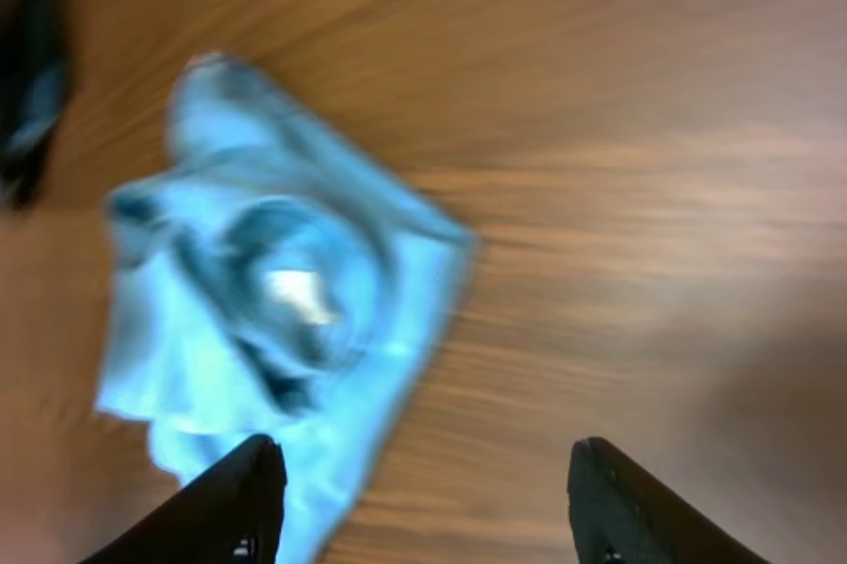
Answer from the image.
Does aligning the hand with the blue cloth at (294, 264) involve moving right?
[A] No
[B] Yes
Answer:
A
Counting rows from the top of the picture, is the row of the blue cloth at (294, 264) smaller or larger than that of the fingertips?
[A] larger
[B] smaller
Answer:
B
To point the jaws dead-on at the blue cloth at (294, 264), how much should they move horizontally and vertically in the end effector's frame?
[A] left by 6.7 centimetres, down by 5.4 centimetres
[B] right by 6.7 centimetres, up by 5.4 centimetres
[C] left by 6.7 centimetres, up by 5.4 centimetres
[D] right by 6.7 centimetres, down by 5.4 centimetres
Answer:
A
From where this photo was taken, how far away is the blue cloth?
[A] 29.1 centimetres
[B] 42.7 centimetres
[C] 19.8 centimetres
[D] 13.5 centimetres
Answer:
A
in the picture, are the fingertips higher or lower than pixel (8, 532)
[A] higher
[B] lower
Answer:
A
